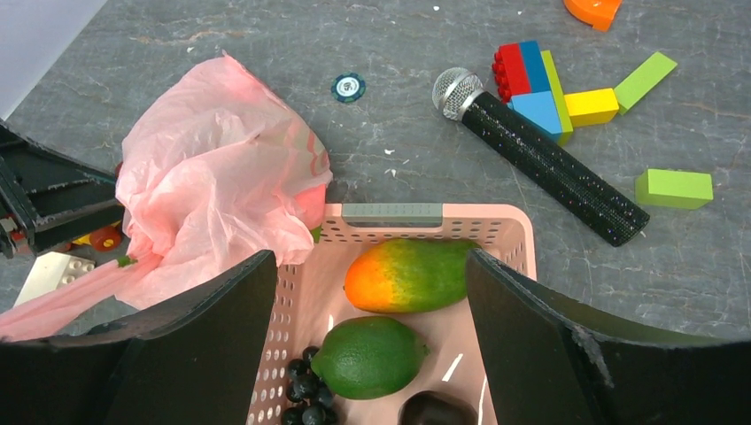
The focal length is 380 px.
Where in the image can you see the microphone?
(540, 164)
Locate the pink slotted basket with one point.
(390, 214)
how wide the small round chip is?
~1.5 in
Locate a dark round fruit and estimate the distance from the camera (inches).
(438, 409), 10.9 in
